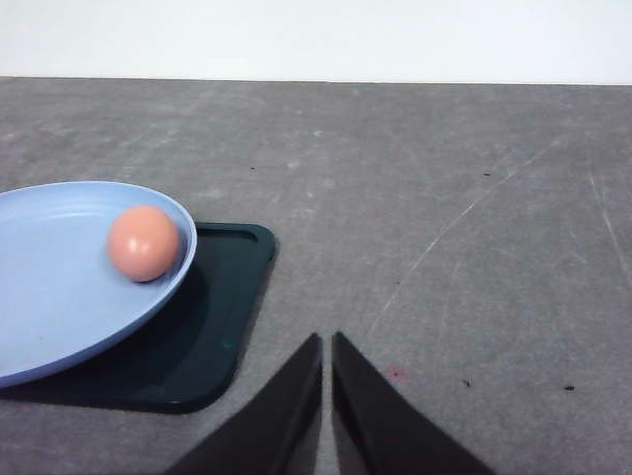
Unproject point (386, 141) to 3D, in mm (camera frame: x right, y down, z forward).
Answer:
(77, -105, 516)

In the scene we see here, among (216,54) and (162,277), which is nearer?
(162,277)

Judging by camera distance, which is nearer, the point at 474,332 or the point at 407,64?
the point at 474,332

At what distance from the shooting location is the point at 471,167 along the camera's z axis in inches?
18.16

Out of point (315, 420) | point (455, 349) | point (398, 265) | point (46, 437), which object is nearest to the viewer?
point (315, 420)

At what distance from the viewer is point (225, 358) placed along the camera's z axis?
0.849 ft

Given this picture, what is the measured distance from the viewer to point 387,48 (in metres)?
0.66

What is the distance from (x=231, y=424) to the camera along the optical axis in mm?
79

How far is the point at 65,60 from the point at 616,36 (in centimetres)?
77.9

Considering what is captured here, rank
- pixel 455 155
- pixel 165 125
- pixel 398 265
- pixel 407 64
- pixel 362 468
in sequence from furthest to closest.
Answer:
pixel 407 64 > pixel 165 125 > pixel 455 155 > pixel 398 265 > pixel 362 468

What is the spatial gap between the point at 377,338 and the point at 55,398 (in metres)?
0.17

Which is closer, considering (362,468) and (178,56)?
(362,468)

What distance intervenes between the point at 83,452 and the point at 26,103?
22.32 inches

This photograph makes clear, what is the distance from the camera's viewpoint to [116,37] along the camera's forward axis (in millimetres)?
692

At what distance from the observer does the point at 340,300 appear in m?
0.31

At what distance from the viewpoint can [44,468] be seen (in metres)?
0.22

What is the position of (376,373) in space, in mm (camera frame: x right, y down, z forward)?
(13, 28, 99)

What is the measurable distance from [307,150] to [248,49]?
0.881ft

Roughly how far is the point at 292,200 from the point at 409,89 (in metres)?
0.34

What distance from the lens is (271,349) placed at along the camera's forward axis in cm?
27.4

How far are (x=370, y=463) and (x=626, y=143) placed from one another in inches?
21.83

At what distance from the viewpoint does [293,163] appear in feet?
1.56

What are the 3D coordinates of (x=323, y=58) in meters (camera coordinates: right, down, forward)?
(0.011, -0.256, 0.678)
